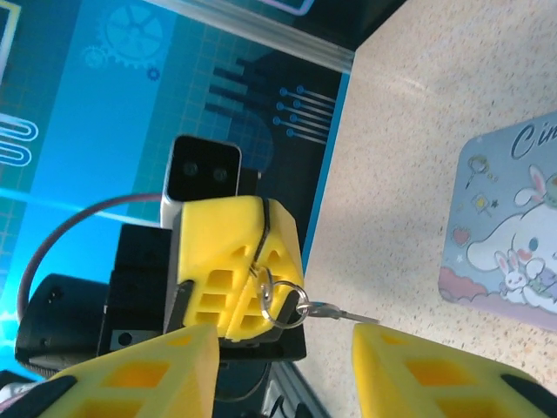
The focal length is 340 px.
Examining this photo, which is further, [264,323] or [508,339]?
[508,339]

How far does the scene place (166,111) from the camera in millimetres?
763

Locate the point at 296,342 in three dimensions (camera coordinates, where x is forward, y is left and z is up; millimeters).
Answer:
(179, -9, -69)

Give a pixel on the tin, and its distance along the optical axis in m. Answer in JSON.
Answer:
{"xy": [505, 230], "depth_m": 0.219}

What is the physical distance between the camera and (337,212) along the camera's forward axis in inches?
26.43

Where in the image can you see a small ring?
[280,306]

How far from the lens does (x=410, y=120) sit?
0.498 metres

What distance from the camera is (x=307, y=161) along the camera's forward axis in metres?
0.846

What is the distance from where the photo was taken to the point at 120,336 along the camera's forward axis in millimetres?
161

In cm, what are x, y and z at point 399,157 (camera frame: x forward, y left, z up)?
(50.2, -17.6, 8.2)

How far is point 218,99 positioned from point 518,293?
2.380 feet

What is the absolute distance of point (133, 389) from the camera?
6.0 centimetres

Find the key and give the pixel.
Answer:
[335, 310]

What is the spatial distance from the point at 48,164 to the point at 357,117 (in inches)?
25.40

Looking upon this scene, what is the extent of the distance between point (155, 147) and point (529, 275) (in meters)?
0.725

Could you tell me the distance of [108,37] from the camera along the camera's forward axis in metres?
0.733

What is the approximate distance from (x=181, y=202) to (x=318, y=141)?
2.271ft

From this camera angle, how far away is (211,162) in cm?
20.9

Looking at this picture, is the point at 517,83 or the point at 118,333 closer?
the point at 118,333

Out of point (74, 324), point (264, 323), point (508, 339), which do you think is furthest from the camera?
point (508, 339)
